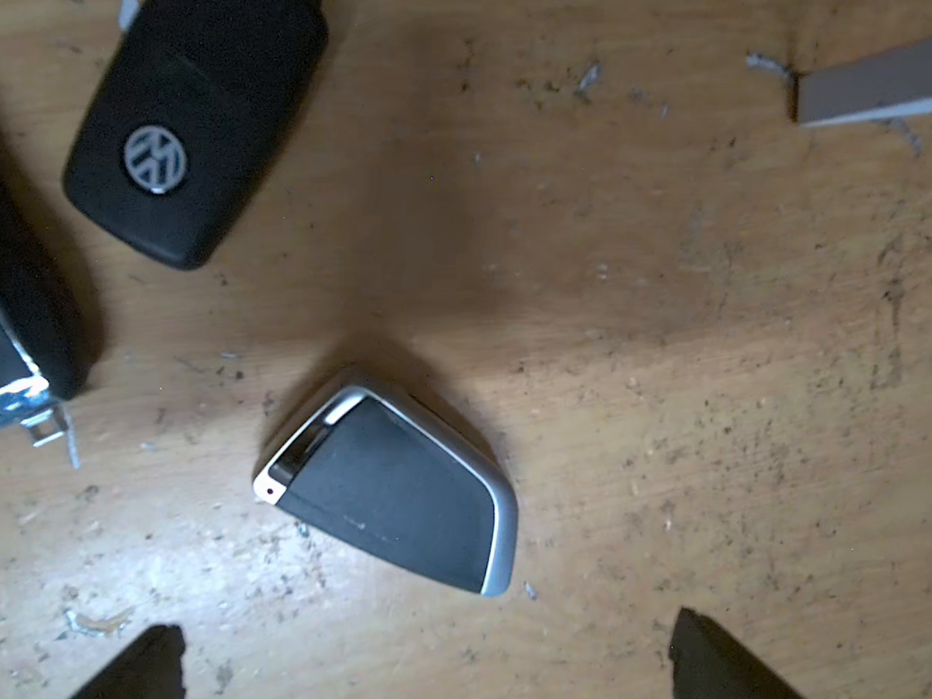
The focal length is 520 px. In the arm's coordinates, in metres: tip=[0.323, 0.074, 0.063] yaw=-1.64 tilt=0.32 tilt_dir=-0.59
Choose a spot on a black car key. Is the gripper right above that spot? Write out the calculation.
Black car key: pixel (203, 85)
Where the gripper would land: (392, 526)
Offset right in the picture ≈ -0.040 m
Offset up in the picture ≈ 0.098 m
Picture right, in the arm's axes = (cos(yaw), sin(yaw)) = (cos(-1.64), sin(-1.64)) = (-0.069, -0.998)
Picture up, in the arm's axes = (-sin(yaw), cos(yaw)) = (0.998, -0.069)
Move = offset right × picture right + offset up × picture up = -0.040 × (-0.069, -0.998) + 0.098 × (0.998, -0.069) = (0.101, 0.033) m
Target = tip + move = (0.323, 0.074) + (0.101, 0.033) = (0.424, 0.107) m
Distance to move = √(0.101² + 0.033²) = 0.106 m
Lined up (within 0.02 m)? 0.106 ≥ 0.02, so no
